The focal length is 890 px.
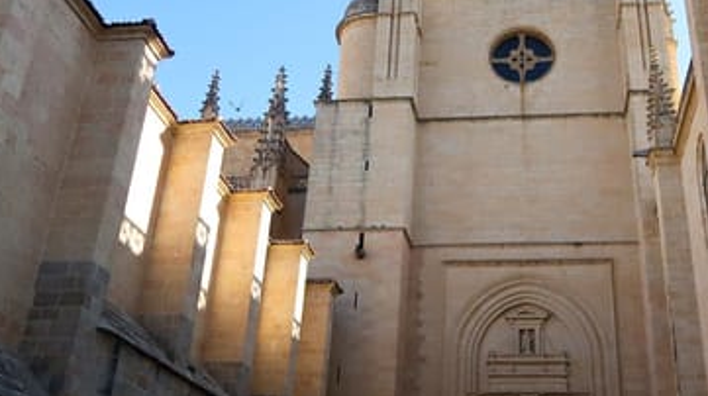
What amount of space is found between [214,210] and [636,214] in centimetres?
1025

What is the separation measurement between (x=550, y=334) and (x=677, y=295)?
517cm

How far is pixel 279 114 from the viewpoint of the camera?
78.8 feet

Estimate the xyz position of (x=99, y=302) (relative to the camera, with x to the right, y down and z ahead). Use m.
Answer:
(-2.73, 1.12, 10.00)

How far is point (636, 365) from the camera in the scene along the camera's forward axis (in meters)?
18.9

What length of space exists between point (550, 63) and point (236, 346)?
12336mm

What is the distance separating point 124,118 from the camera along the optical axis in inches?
434

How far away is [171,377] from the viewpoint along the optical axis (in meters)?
11.3

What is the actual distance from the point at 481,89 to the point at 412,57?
1.99 metres

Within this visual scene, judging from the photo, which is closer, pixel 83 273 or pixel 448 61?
pixel 83 273

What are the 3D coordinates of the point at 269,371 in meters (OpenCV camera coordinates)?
(-1.49, 3.11, 16.38)

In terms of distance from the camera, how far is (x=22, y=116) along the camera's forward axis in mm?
10073

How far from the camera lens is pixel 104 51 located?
11.5 meters

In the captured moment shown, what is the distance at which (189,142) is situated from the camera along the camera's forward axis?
45.5ft

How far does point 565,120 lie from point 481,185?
2735 millimetres

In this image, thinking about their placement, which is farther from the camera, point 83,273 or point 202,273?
point 202,273

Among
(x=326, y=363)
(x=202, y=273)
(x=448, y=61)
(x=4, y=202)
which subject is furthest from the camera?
(x=448, y=61)

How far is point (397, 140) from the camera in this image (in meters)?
21.5

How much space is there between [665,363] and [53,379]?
499 inches

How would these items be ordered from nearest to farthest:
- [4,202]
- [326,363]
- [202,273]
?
1. [4,202]
2. [202,273]
3. [326,363]

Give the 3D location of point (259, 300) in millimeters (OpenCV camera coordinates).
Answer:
(-1618, 1786, 15863)

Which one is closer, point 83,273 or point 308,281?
point 83,273

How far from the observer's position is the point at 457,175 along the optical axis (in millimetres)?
21837
